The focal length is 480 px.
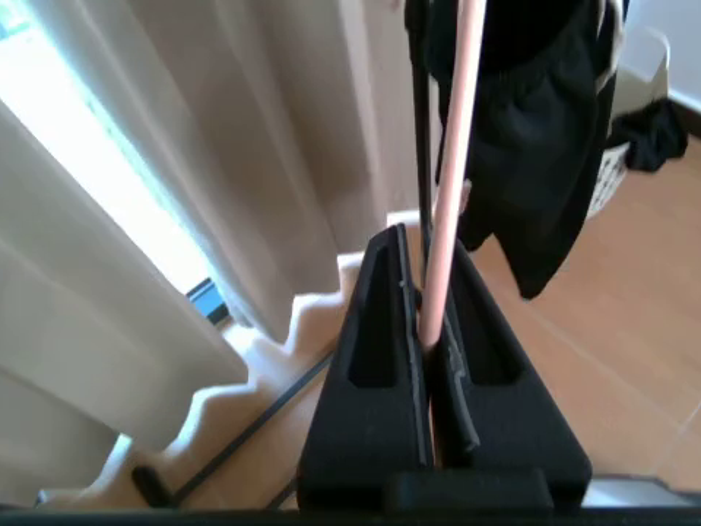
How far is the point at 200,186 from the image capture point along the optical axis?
75.3 centimetres

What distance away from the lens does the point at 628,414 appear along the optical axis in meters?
1.004

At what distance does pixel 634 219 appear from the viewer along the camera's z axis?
4.199 ft

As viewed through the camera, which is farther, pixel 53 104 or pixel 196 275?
pixel 196 275

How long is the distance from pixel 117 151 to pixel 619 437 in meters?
1.101

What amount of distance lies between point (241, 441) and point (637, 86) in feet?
4.446

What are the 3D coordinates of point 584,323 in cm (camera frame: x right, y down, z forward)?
(58.1, 15.1, 113.9)

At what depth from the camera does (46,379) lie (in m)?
0.747

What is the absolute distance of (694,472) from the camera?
922 mm

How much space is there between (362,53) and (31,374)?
711mm

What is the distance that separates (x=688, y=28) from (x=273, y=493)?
1616 mm

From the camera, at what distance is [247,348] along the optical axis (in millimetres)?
1245

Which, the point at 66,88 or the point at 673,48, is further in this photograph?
the point at 673,48

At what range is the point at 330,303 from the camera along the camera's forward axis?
49.62 inches

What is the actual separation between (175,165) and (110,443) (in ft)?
2.378

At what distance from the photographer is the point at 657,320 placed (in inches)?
43.69

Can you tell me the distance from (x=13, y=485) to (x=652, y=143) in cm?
155.7

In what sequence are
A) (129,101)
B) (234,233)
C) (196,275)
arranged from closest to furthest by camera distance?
(129,101) → (234,233) → (196,275)

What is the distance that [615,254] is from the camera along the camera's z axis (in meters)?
1.229

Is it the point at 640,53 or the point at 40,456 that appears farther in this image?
the point at 640,53

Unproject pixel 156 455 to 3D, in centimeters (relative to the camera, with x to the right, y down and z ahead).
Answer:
(-45.0, 44.9, 112.5)

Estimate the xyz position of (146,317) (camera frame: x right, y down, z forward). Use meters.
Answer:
(-0.363, 0.098, 0.867)

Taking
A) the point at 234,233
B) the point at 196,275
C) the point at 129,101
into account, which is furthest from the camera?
the point at 196,275
